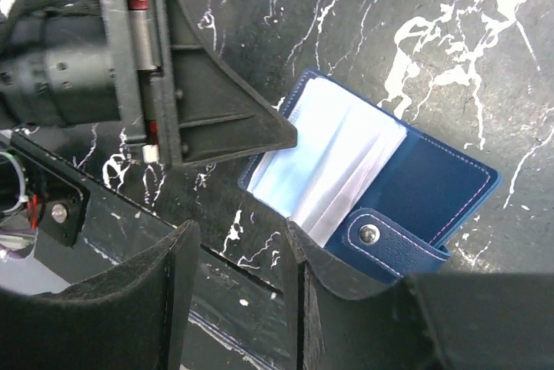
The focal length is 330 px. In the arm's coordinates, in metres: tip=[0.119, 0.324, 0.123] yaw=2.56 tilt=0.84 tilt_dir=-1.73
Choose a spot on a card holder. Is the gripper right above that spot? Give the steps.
Card holder: at (428, 190)
Where the gripper would land: (294, 199)
Error right in the picture ≈ 0.081 m
Error up in the picture ≈ 0.009 m
Picture right, in the arm's axes = (cos(yaw), sin(yaw)) = (cos(2.56), sin(2.56)) = (-0.836, 0.549)
Picture up, in the arm's axes = (-sin(yaw), cos(yaw)) = (-0.549, -0.836)
Move = error right · picture right + error up · picture up = 0.081 · (-0.836, 0.549) + 0.009 · (-0.549, -0.836) = (-0.073, 0.037) m
New position = tip + move = (0.119, 0.324) + (-0.073, 0.037) = (0.046, 0.361) m
Length of the move = √((-0.073)² + 0.037²) = 0.082 m
Lined up (within 0.02 m)? 0.082 ≥ 0.02, so no
